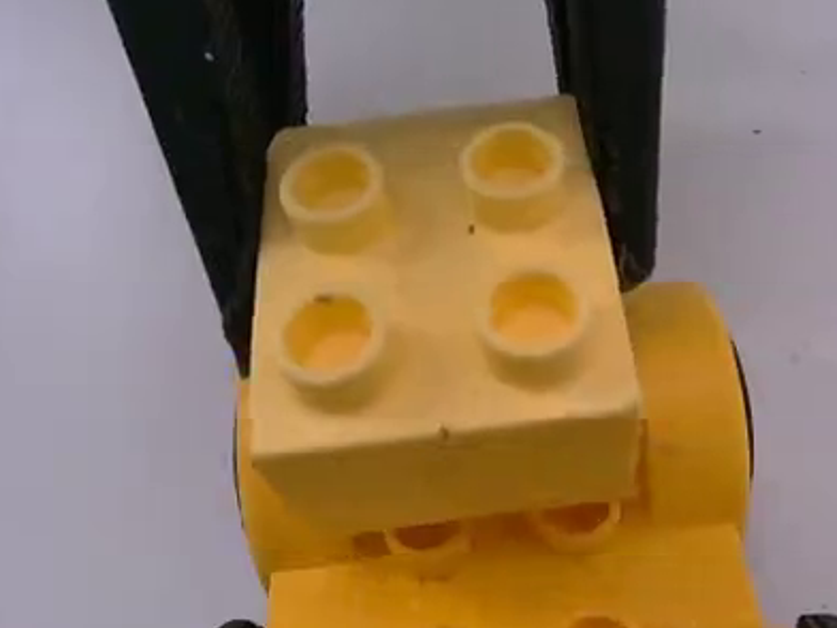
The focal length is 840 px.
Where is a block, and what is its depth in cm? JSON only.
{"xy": [436, 295], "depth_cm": 7.6}
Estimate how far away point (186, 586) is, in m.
0.110
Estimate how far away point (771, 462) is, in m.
0.118
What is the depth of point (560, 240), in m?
0.078
